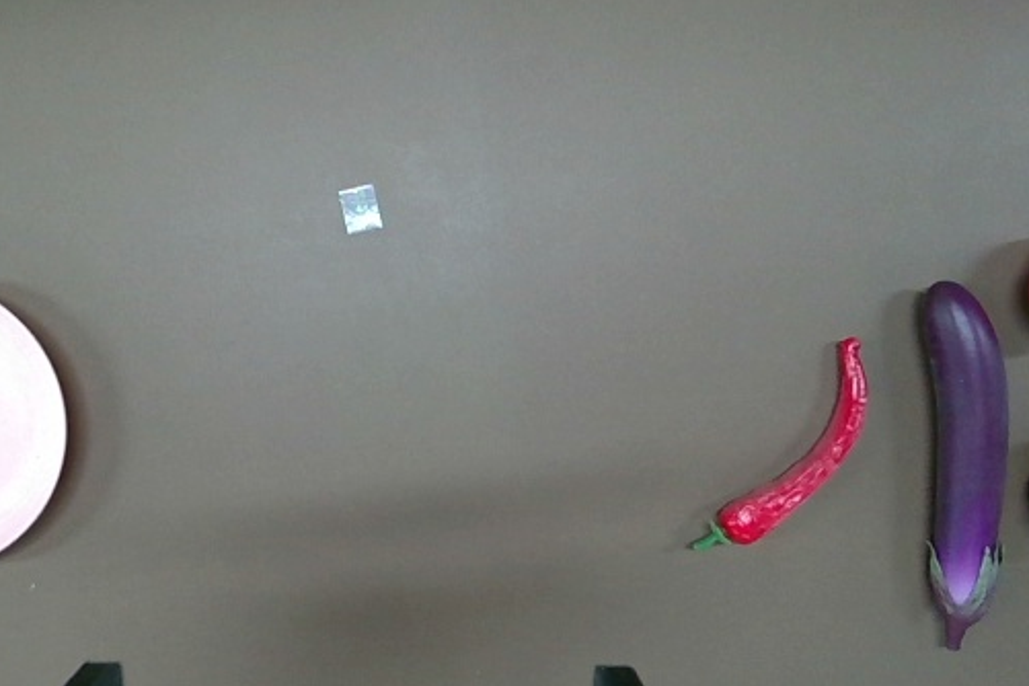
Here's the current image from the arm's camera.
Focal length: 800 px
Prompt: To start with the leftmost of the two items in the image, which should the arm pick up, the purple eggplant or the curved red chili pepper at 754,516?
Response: The curved red chili pepper.

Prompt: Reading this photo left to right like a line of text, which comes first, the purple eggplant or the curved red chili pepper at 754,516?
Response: The curved red chili pepper.

